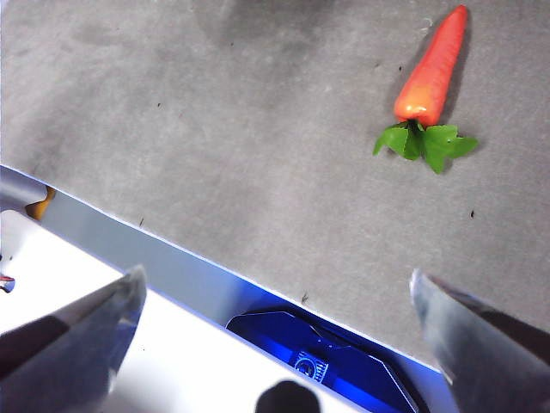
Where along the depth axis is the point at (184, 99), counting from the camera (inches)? 19.6
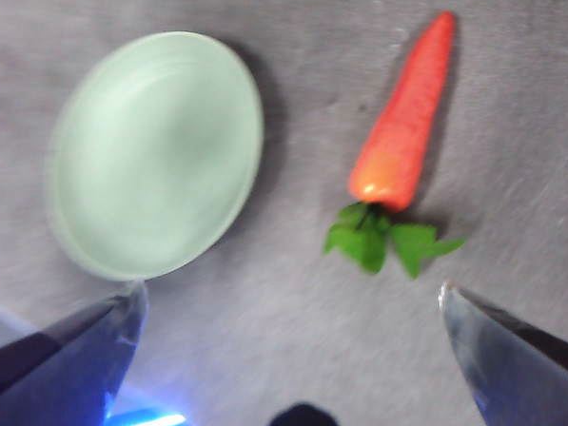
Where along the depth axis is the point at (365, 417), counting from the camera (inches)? 10.7
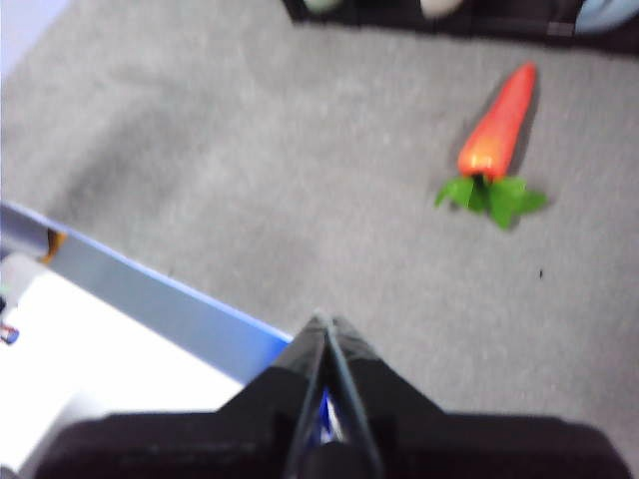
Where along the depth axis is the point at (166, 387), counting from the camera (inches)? 16.3
